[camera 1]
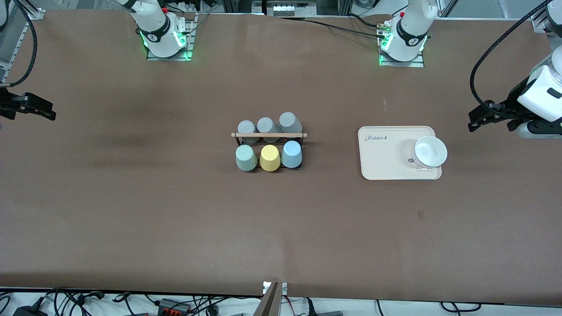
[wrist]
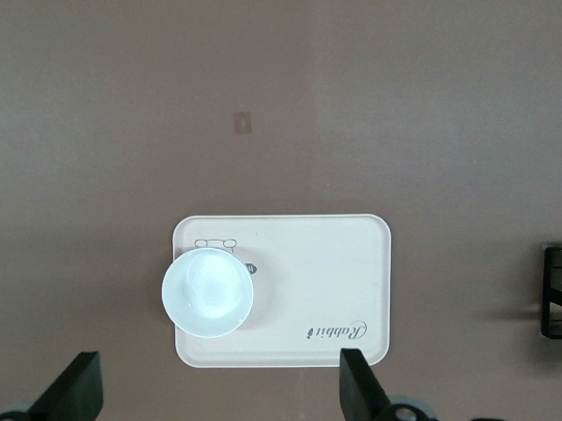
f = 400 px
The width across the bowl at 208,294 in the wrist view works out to 120 millimeters.
